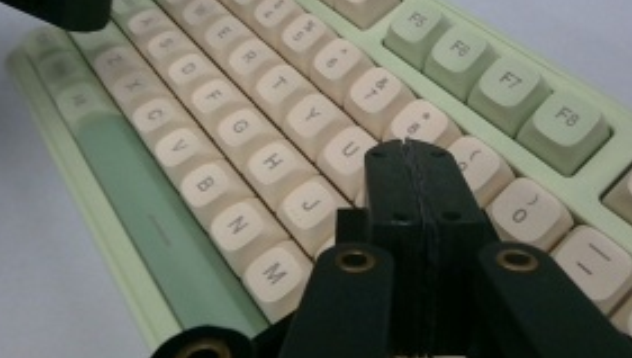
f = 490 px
Query: Need the camera-distance difference: pixel (300, 5) minus pixel (320, 224). Use inches. A rough figure will do. Tell me briefly.
Result: By about 2 in.
Query: Need the camera-distance difference: pixel (167, 318) minus pixel (489, 264). Use inches. A rough figure will do. Tell me briefly.
Result: By about 3 in.
Query: Need the camera-distance difference: pixel (39, 120) minus pixel (464, 165). Use inches. A rough figure will do. Tell me briefly.
Result: By about 3 in.
Query: What's the spatial distance between pixel (464, 165) and pixel (167, 318)? Use inches. A rough figure will do. Tell me briefly.
Result: roughly 4 in
Query: Estimate how far pixel (489, 264) lies from pixel (39, 120) in the physical scene. Use inches. A rough figure will do. Tell me briefly.
Result: Around 7 in, point to point.
Query: For this image, is pixel (73, 190) less than 4 in away from the camera? True or false?
Result: false
